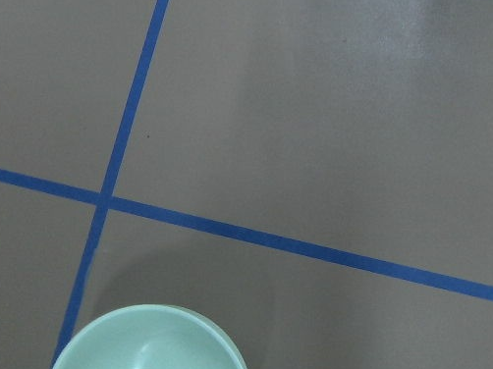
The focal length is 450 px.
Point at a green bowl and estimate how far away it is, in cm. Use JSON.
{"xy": [136, 339], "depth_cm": 32.1}
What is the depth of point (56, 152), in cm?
36.5
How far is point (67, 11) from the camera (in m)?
0.382
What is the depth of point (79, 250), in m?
0.352
